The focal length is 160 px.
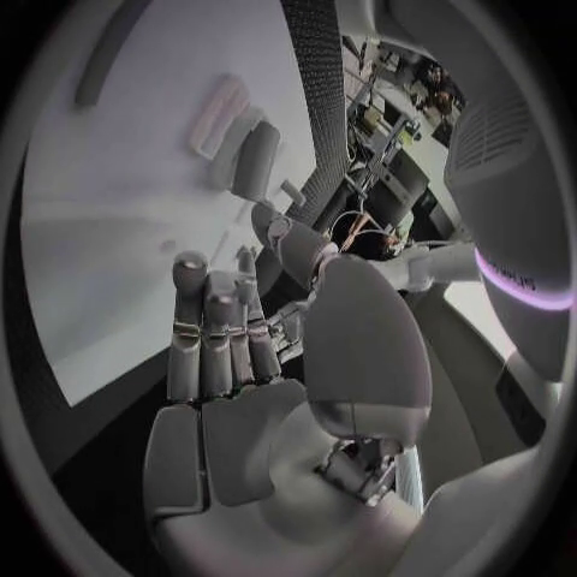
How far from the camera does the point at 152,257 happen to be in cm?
12.3

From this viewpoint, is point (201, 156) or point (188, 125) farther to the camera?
point (201, 156)

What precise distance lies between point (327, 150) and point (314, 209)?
0.244 metres

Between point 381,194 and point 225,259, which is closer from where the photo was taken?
point 225,259

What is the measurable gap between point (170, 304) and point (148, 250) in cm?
9.5

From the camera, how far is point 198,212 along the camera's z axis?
5.82 inches

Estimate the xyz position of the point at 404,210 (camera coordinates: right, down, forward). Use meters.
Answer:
(0.957, -0.488, 1.027)

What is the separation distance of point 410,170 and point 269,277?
47.49 inches

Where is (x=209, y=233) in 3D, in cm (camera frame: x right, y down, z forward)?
(-9.3, -5.4, 18.5)

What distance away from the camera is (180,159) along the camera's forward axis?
0.095 metres

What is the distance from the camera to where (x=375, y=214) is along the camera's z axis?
117.0cm

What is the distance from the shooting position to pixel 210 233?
7.37 inches

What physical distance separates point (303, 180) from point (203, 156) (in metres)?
0.255

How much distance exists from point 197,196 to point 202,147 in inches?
1.64

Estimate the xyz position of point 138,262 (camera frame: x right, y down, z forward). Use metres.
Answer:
(-0.131, -0.018, 0.110)

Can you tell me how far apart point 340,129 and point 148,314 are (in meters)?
0.454

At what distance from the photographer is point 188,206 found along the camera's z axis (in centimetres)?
13.0

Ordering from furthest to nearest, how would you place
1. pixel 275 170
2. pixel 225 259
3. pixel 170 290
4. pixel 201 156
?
pixel 225 259 → pixel 275 170 → pixel 170 290 → pixel 201 156

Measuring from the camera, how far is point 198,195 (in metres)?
0.134

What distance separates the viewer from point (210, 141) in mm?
103

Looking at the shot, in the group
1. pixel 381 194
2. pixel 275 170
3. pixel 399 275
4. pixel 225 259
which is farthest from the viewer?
pixel 381 194

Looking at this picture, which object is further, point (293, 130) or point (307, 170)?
point (307, 170)

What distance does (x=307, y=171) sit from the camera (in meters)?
0.302
